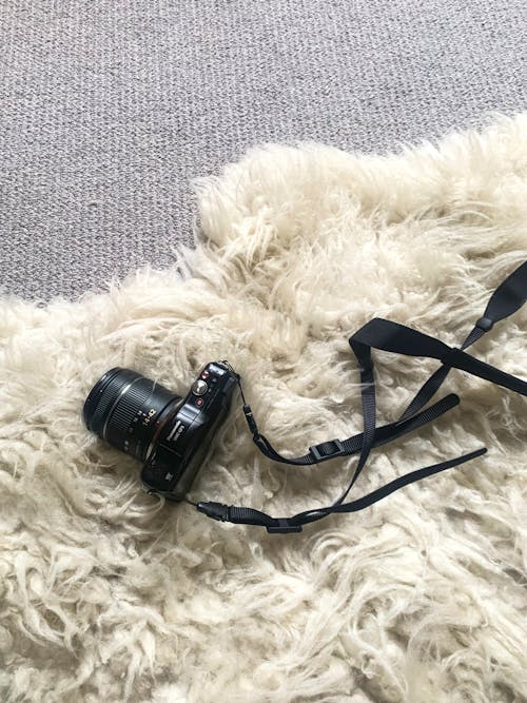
The black camera @ 161,423 has a depth from the camera of seventy-six centimetres.
From the lens, the camera lens is about seventy-seven centimetres away.
The range from the camera to the lens zoom ring @ 110,398 is seventy-seven centimetres.
The distance from the camera to pixel 470,403 is eighty-one centimetres.
The estimated depth of pixel 47,559 from the camera is seventy-six centimetres.
